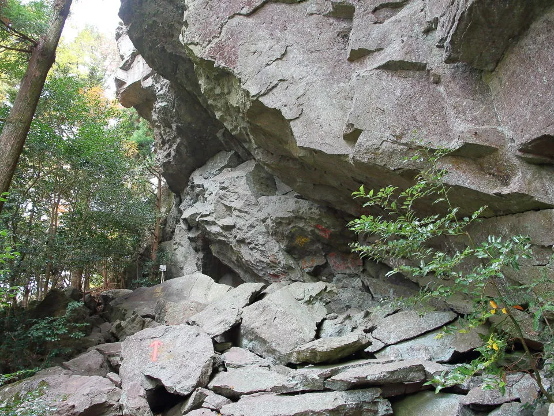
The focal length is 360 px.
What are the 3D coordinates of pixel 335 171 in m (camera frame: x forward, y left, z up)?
(5.70, -0.91, 0.56)

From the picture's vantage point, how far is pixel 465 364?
2.97 meters

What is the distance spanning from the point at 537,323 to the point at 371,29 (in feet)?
13.7

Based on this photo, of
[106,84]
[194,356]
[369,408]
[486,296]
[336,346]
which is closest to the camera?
[486,296]

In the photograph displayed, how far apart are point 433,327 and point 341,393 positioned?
1793 mm

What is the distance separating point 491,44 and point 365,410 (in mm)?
4021

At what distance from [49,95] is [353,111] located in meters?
7.89

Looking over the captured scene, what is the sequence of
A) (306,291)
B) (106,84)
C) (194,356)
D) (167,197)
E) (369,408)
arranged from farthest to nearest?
(106,84) → (167,197) → (306,291) → (194,356) → (369,408)

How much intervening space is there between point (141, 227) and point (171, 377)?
6917 millimetres

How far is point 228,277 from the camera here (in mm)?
10646

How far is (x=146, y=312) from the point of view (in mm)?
7879

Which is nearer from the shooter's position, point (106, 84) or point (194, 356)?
point (194, 356)

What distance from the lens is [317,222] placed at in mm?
7388

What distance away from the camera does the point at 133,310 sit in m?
8.21

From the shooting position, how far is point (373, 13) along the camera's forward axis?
5.22 meters

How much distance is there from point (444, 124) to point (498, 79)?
0.69 meters

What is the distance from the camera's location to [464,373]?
267 cm

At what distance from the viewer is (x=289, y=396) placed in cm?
403

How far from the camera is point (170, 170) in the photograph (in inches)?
443

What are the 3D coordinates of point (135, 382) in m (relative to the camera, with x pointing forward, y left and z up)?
(4.91, 1.92, -2.38)

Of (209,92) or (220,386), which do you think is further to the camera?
(209,92)

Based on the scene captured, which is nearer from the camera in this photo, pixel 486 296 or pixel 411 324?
pixel 486 296

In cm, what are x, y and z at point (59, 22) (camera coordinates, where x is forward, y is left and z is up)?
(680, 411, 351)
